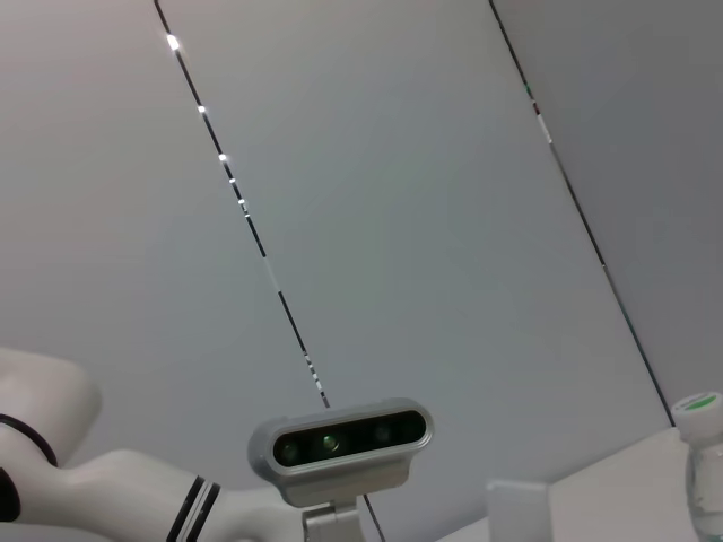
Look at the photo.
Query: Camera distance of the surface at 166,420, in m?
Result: It's roughly 0.807 m from the lens.
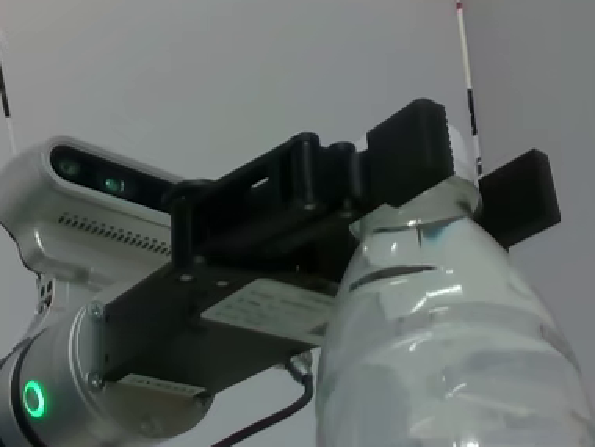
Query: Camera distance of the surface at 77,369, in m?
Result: It's roughly 0.317 m from the lens.
